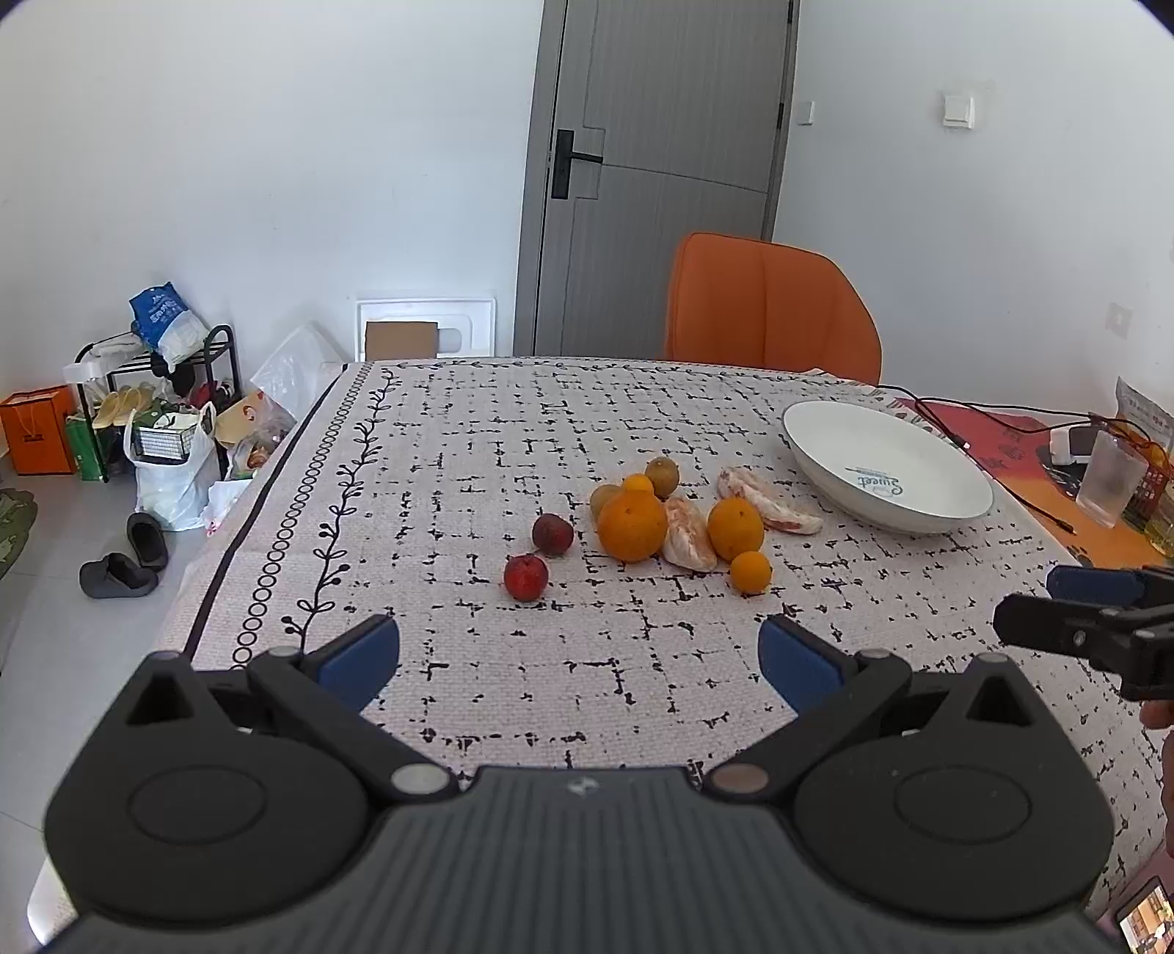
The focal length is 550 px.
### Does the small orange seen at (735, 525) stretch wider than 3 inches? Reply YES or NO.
NO.

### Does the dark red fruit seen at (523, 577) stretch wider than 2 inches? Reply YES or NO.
NO.

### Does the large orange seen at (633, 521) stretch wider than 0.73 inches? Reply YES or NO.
YES.

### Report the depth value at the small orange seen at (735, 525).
~12.4 inches.

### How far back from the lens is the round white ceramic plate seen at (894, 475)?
~17.8 inches.

